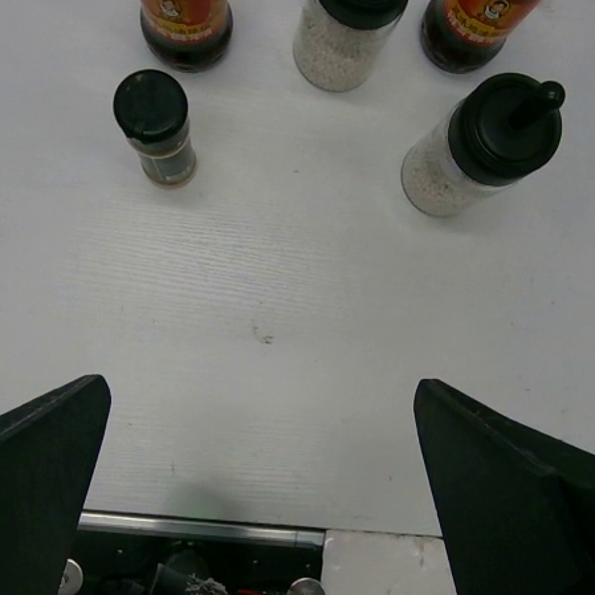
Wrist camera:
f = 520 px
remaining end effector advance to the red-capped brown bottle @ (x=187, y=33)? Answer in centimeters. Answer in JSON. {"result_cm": 27.7}
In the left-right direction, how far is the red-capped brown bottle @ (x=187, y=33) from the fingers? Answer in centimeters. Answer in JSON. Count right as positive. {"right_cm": -5.7}
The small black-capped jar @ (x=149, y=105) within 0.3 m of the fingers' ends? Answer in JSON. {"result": true}
